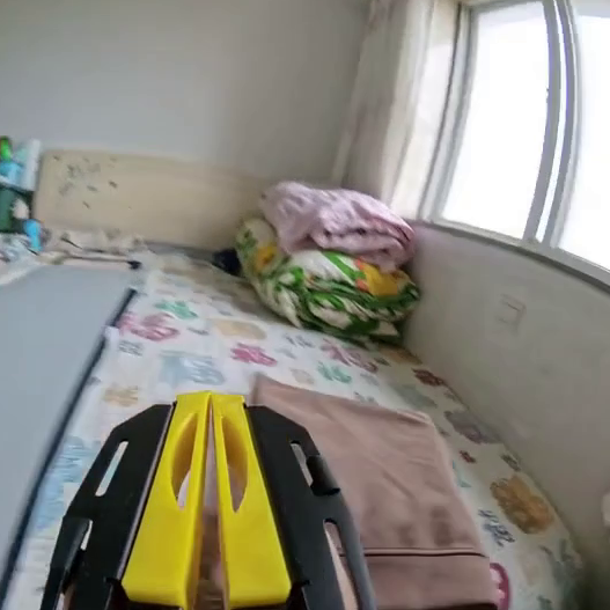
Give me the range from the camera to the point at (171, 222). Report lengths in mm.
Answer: around 2264 millimetres
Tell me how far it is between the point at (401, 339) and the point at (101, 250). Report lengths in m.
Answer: around 1.776 metres
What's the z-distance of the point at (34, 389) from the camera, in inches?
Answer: around 17.4 inches
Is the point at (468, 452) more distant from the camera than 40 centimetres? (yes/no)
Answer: yes
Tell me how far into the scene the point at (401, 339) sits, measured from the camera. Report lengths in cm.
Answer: around 162.8 centimetres
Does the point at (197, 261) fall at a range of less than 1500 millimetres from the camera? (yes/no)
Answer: no
